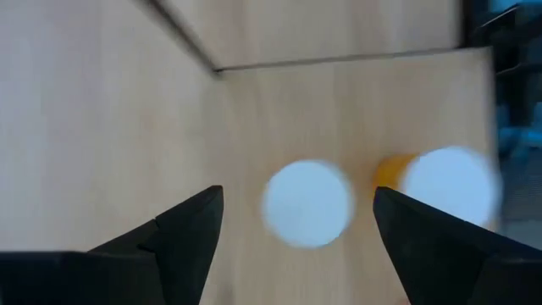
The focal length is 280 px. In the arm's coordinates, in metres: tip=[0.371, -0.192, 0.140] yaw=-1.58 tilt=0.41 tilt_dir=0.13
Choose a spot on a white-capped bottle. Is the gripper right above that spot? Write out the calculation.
White-capped bottle: pixel (306, 203)
Where the gripper would land: (296, 195)
Gap right in the image ≈ 0.005 m
Gap up in the image ≈ -0.004 m
Image right, in the arm's axes = (cos(yaw), sin(yaw)) = (cos(-1.58), sin(-1.58)) = (-0.009, -1.000)
Image up, in the arm's axes = (-sin(yaw), cos(yaw)) = (1.000, -0.009)
Move = gap right · image right + gap up · image up = 0.005 · (-0.009, -1.000) + (-0.004) · (1.000, -0.009) = (-0.004, -0.005) m
New position = tip + move = (0.371, -0.192) + (-0.004, -0.005) = (0.367, -0.197) m
Length of the move = √((-0.004)² + (-0.005)²) = 0.006 m
Lined up (within 0.02 m)? 0.006 < 0.02, so yes
